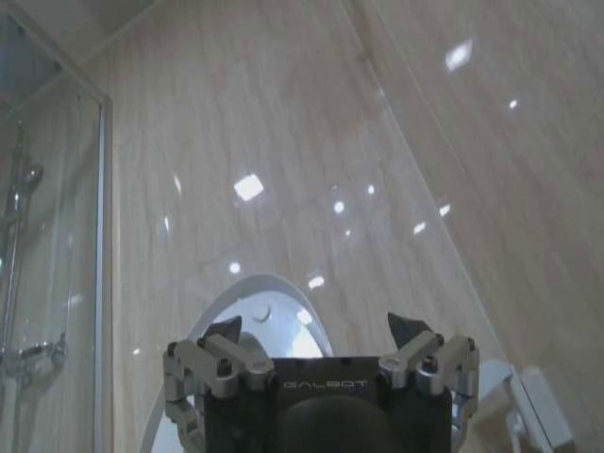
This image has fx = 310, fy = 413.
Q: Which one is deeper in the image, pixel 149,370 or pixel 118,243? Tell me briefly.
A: Pixel 118,243 is deeper.
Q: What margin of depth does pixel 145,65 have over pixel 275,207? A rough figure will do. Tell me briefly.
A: Close to 51 cm.
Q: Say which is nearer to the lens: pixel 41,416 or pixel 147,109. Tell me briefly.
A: The closer one is pixel 41,416.
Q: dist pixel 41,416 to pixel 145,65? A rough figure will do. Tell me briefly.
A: Roughly 118 cm in a straight line.
